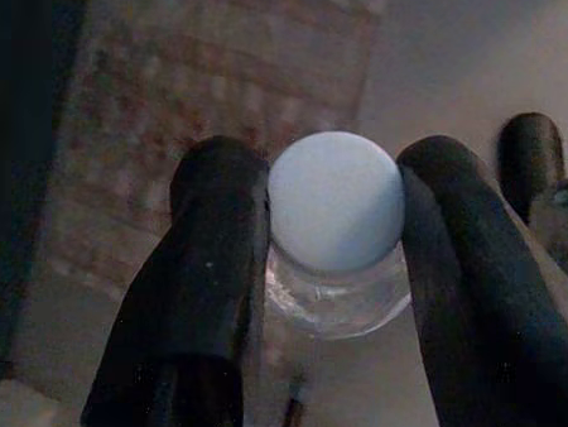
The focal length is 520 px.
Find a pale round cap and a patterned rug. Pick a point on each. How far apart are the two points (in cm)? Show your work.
Pale round cap: pixel (335, 183), depth ≈ 9.3 cm
Patterned rug: pixel (239, 0), depth ≈ 71.0 cm
Gap across the image ≈ 21.7 cm
Depth gap = 71.0 - 9.3 = 61.7 cm
Total distance = sqrt(gap across the image^2 + depth gap^2) = sqrt(21.7^2 + 61.7^2) = 65.4 cm
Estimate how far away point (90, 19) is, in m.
0.772
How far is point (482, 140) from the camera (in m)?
0.641
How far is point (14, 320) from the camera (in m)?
0.849
